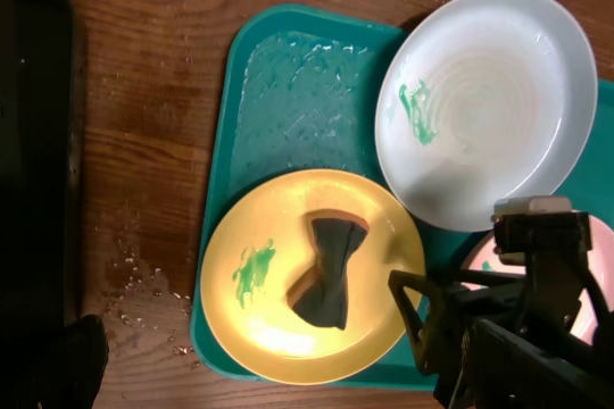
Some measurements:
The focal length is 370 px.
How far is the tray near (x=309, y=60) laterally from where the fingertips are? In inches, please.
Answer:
Right 0.7 inches.
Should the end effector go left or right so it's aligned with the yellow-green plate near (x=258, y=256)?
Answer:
Left.
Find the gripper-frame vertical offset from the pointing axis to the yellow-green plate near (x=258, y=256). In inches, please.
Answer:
Down 4.0 inches.
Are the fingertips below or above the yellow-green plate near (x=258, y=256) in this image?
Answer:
Below.
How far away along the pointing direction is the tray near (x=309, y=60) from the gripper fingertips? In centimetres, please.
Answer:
23.8 centimetres.
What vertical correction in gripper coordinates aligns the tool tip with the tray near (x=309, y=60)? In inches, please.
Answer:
Up 1.9 inches.
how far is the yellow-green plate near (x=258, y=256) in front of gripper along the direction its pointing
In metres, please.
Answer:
0.189 metres.
